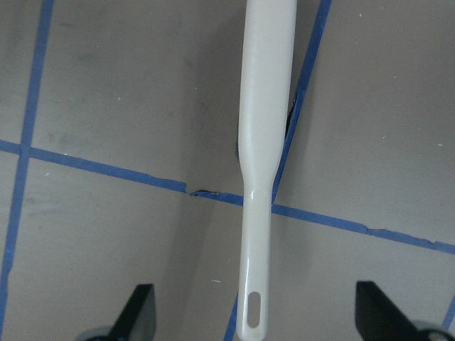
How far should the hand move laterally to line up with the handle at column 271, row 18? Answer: Right 1.7 centimetres
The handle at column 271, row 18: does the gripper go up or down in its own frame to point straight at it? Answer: Up
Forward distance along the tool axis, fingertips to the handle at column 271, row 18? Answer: 8.7 centimetres
